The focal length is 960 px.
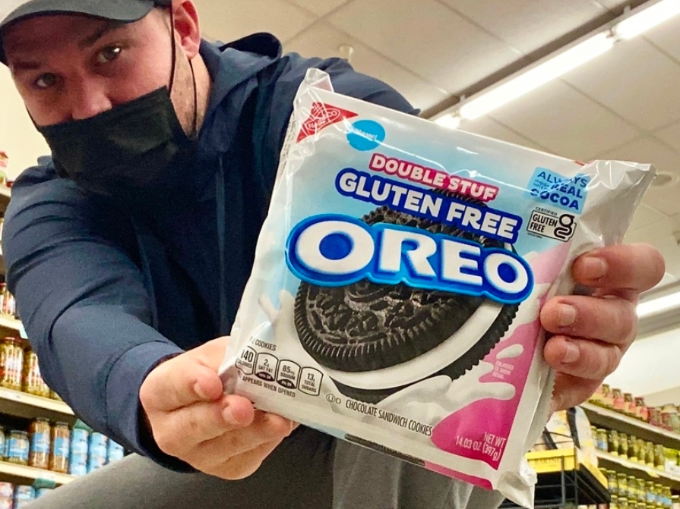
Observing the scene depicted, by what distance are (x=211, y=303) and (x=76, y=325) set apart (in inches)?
9.4

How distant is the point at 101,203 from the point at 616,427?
5198 mm

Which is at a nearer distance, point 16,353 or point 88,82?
point 88,82

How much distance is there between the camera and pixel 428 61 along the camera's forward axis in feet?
19.5

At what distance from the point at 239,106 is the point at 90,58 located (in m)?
0.19

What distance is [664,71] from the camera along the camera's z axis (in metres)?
5.94

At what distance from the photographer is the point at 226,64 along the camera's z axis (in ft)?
4.36

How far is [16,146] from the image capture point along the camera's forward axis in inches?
176

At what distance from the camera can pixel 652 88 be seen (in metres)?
6.11

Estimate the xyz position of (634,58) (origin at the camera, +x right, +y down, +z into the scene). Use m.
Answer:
(1.80, -1.20, 5.83)

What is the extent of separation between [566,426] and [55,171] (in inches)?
138

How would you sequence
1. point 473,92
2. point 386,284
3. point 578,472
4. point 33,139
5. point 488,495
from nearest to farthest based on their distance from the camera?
point 386,284 < point 488,495 < point 578,472 < point 33,139 < point 473,92

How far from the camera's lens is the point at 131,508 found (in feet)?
4.18

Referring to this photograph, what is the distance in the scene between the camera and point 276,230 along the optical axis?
908mm

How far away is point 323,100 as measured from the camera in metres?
0.94

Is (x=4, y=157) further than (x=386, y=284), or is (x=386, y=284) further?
(x=4, y=157)

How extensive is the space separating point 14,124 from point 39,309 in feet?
11.8

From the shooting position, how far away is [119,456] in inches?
149

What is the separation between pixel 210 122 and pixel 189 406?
49 centimetres

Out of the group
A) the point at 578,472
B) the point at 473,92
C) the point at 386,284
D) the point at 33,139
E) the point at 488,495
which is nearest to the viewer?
the point at 386,284

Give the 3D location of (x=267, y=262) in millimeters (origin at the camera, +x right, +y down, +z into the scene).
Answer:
(-67, 7, 896)

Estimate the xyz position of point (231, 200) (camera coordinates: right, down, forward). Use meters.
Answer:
(-0.14, -0.07, 1.24)

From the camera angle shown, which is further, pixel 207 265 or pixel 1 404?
pixel 1 404
